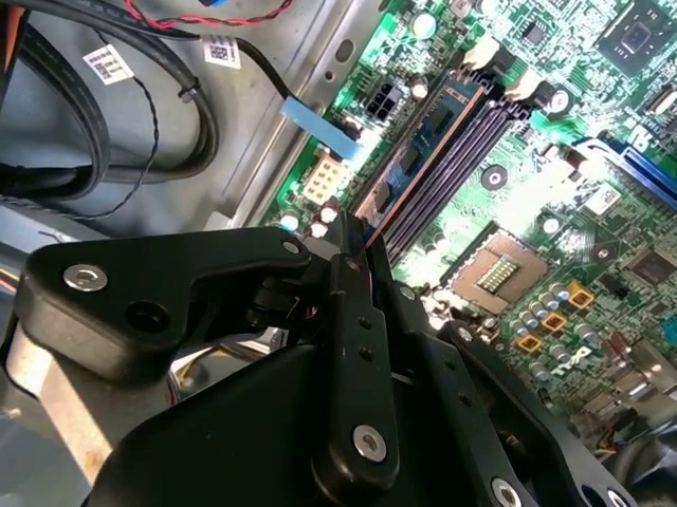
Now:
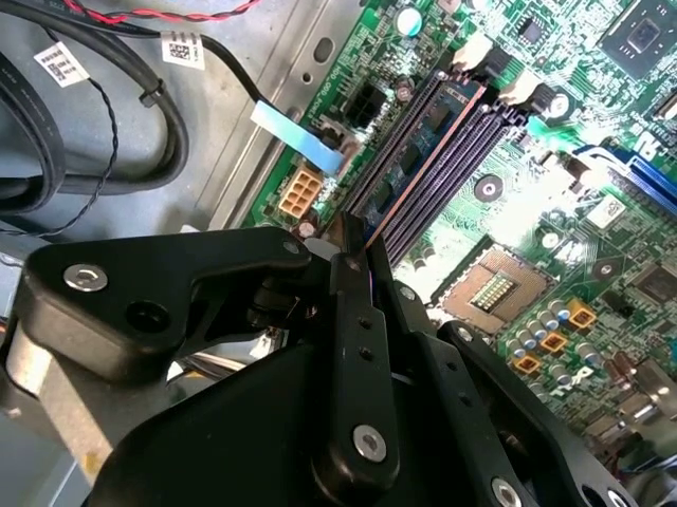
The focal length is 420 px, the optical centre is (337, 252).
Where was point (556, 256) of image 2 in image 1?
[557, 241]
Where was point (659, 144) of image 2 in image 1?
[651, 136]
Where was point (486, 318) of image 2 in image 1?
[491, 299]
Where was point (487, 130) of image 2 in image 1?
[493, 123]
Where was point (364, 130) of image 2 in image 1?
[382, 124]
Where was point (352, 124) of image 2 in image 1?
[371, 118]
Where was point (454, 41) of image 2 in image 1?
[464, 43]
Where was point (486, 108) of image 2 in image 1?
[492, 103]
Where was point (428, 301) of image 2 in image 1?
[438, 284]
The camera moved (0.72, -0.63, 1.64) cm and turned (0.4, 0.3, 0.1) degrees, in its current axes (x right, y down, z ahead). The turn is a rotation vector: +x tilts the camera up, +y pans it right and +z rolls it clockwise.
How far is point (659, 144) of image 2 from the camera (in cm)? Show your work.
In image 1: (651, 136)
Lens distortion: small
With the camera's turn undone = (651, 136) rotated by (-0.4, -0.3, -0.1) degrees = (647, 139)
Parallax in x = 647 − 659 = -12 px
Pixels from centre = 647 − 337 = 310 px
Depth = (focal length × move right − pixels from centre × move ahead) / parallax = (420 × 0.72 − 310 × 1.64) / (-12) = (302.4 − 508.4) / (-12) = -206 / (-12) = 17.2 cm
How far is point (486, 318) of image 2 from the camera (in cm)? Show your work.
In image 1: (491, 299)
Lens distortion: small
With the camera's turn undone = (491, 299) rotated by (-0.4, -0.3, -0.1) degrees = (489, 302)
Parallax in y = 302 − 318 = -16 px
Pixels from centre = 302 − 252 = 50 px
Depth = (focal length × move down − pixels from centre × move ahead) / parallax = (420 × (-0.63) − 50 × 1.64) / (-16) = (-264.6 − 82) / (-16) = -346.6 / (-16) = 21.7 cm
